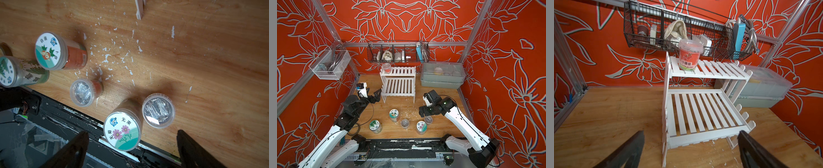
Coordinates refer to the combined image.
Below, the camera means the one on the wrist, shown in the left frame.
* **gripper advance needed to reach the leaf-label jar located at (22, 72) (cm):** 18.4
* **gripper advance needed to reach the flower-lid jar located at (122, 129) (cm):** 7.2
* **gripper advance needed to reach the tomato-lid jar located at (50, 50) (cm):** 16.4
* **up-down alignment to the tomato-lid jar located at (50, 50), tool frame (cm; positive means up):** 5.1
* **the leaf-label jar located at (22, 72) L/R of the gripper:** left
* **the flower-lid jar located at (122, 129) offset from gripper (L/R) (cm; use signs: + is left):** 2.0
